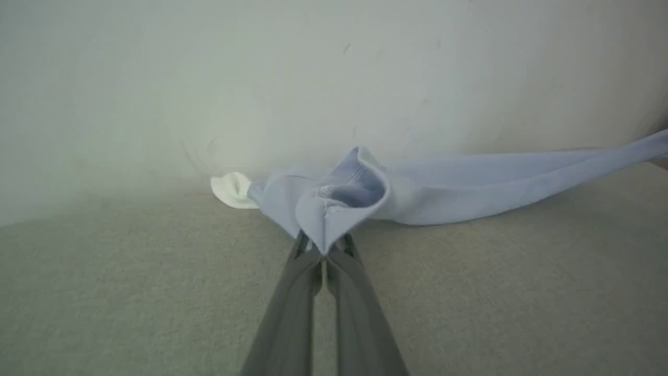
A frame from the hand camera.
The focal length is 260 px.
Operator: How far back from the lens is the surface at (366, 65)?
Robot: About 375 mm
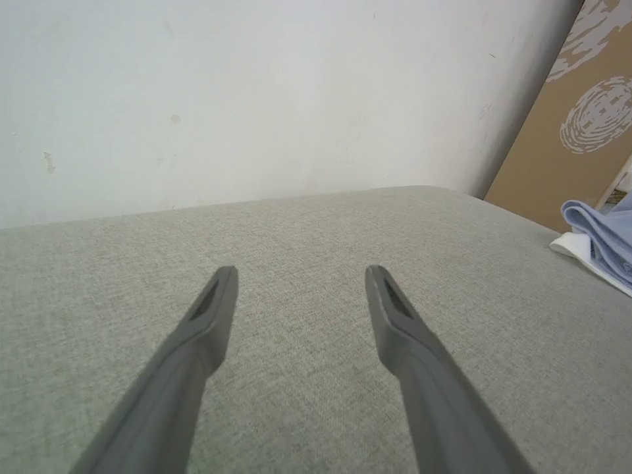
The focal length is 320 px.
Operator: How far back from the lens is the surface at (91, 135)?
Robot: About 326 mm
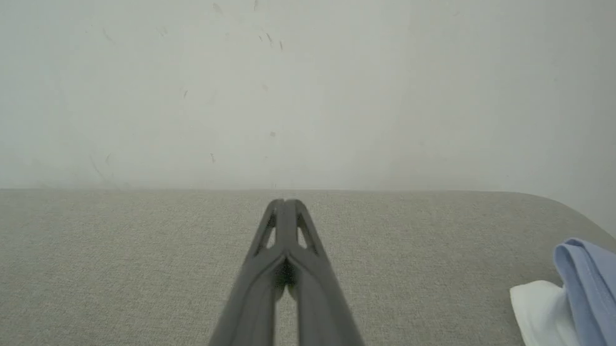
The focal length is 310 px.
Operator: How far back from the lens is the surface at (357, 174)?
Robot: About 605 mm
